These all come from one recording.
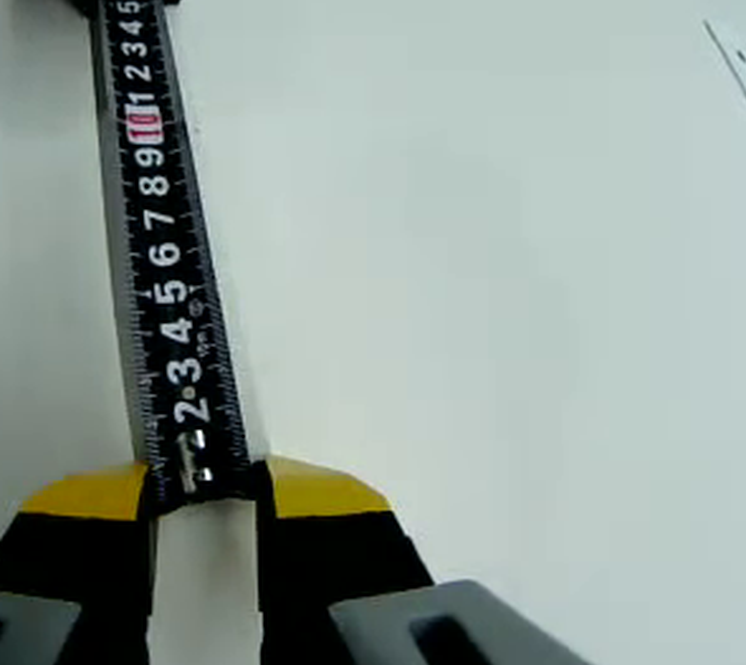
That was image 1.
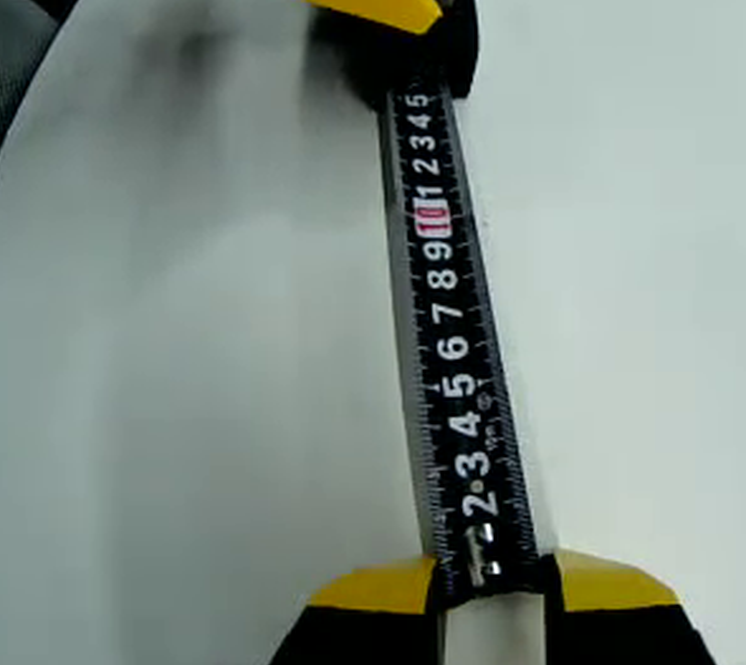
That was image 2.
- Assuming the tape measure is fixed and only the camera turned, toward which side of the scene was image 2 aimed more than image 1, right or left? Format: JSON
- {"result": "left"}
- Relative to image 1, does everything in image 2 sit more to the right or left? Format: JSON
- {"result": "right"}
